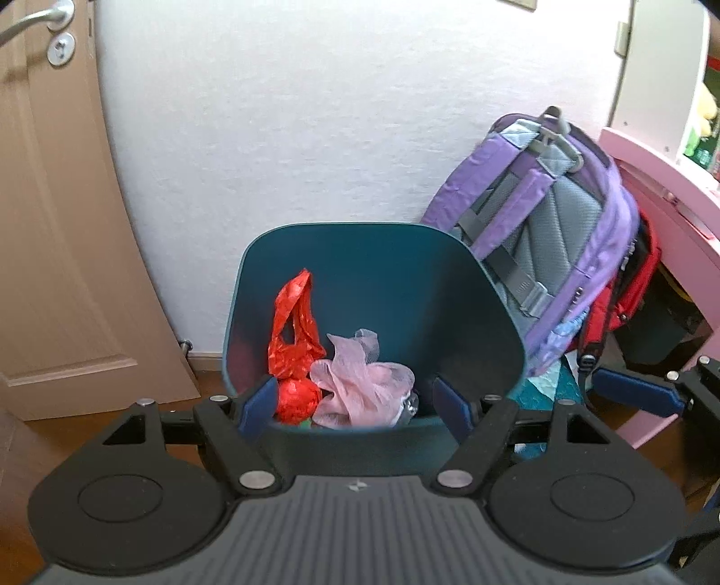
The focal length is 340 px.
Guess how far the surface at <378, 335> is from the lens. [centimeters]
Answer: Approx. 44.5 cm
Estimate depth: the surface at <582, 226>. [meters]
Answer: Approx. 0.338 m
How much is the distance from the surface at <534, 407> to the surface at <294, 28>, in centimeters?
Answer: Approx. 73.5 cm
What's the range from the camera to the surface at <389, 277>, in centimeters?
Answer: Approx. 39.5 cm
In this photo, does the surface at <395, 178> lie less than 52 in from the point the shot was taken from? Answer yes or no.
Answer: Yes
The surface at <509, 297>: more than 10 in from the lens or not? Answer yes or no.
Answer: Yes
